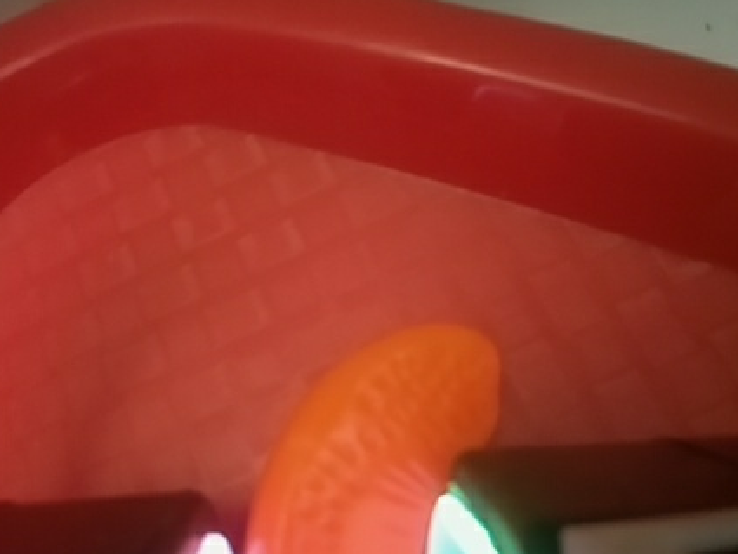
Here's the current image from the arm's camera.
Q: What depth does the camera see the point at 257,106 at?
Options: 5.2 cm | 8.9 cm
A: 8.9 cm
Q: Tell me how far into the scene the point at 707,120 sits, measured from the camera.
Options: 6.9 cm | 1.7 cm | 3.4 cm
A: 6.9 cm
Q: Quick check: how far is the point at 476,323 from the point at 257,106?
Options: 4.6 cm | 6.7 cm
A: 4.6 cm
Q: how far is it the point at 98,471 to the point at 707,120
Options: 9.1 cm | 17.4 cm
A: 9.1 cm
Q: I'm checking: the point at 476,323 further than 9.9 cm from the camera?
Options: No | Yes
A: No
Q: Is the point at 131,150 further away from the camera than the point at 408,356?
Options: Yes | No
A: Yes
